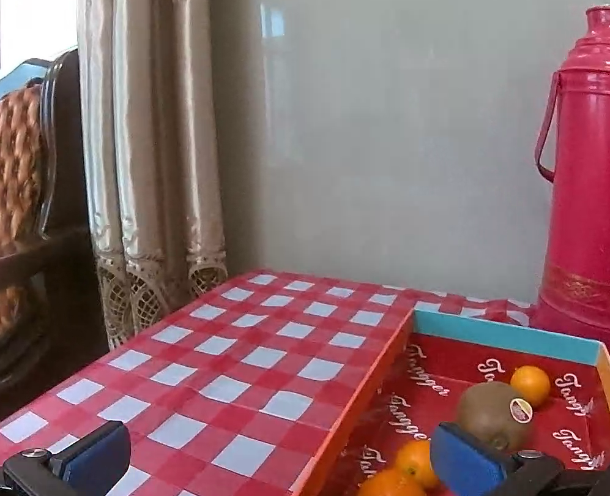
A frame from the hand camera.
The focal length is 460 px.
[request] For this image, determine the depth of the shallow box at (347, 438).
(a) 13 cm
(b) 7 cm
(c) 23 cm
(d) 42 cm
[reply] (c)
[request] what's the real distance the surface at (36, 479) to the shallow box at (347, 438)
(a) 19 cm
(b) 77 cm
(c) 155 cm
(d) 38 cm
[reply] (a)
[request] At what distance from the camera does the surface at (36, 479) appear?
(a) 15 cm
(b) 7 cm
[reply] (b)
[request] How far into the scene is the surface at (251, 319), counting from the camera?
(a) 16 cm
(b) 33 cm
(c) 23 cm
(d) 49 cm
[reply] (d)
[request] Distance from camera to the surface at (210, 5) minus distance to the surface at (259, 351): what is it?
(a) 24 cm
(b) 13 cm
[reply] (a)
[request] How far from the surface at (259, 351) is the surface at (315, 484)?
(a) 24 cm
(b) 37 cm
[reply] (a)
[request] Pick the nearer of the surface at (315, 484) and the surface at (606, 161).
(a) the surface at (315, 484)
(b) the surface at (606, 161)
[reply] (a)
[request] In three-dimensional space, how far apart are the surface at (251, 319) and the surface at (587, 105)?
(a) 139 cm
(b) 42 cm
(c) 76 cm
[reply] (b)
